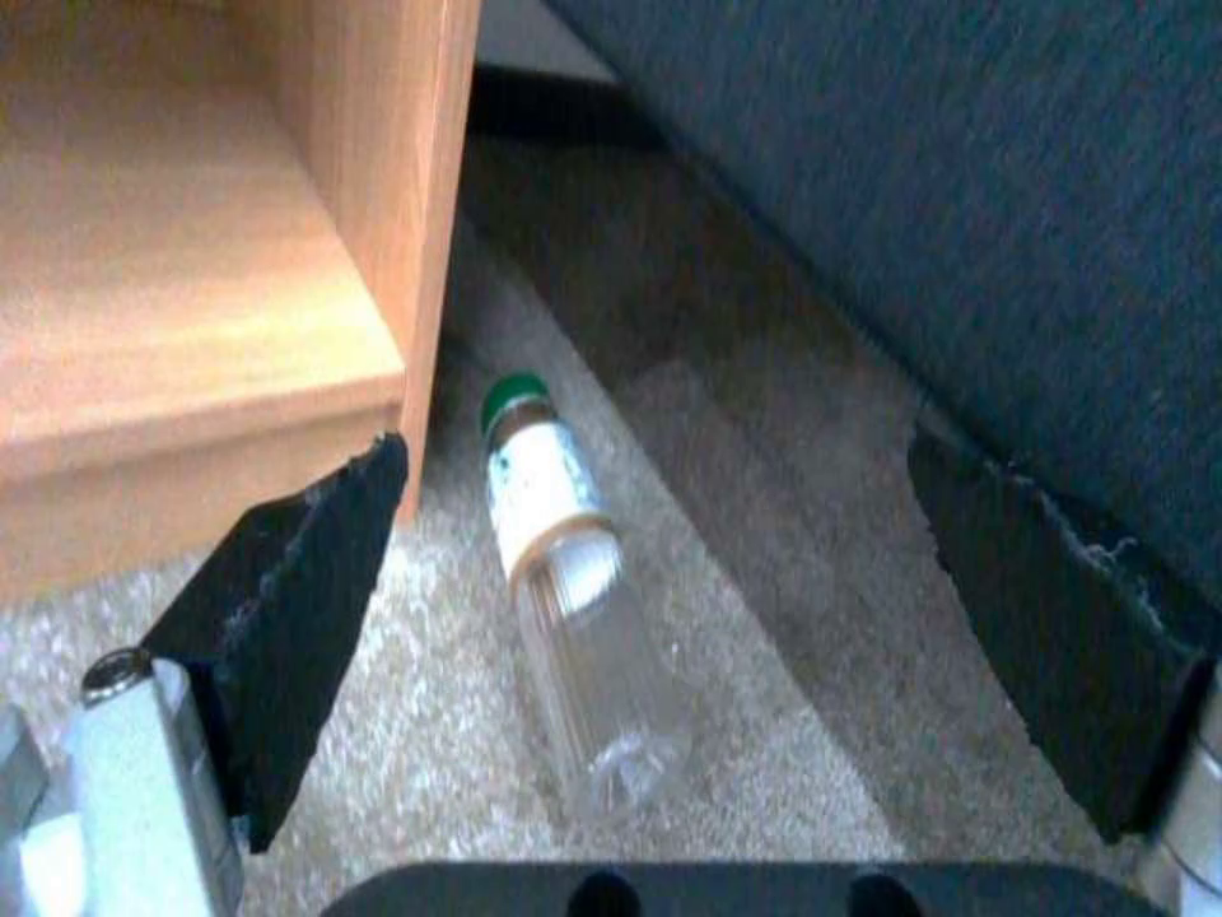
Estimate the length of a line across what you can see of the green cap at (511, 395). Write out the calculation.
Physical size ≈ 3.3 cm
Opposite edges: (481, 414), (540, 379)
Size in pixels = √((540 - 481)² + (414 - 379)²) = 69 px
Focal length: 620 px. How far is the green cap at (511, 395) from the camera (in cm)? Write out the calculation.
Depth = focal length × physical size / size in pixels = 620 × 3.3 / 69 = 29.7 cm
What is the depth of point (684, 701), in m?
0.29
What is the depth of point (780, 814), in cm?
27.5
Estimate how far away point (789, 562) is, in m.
0.38
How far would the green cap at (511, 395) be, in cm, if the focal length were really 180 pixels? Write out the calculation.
Depth = focal length × physical size / size in pixels = 180 × 3.3 / 69 = 8.6 cm
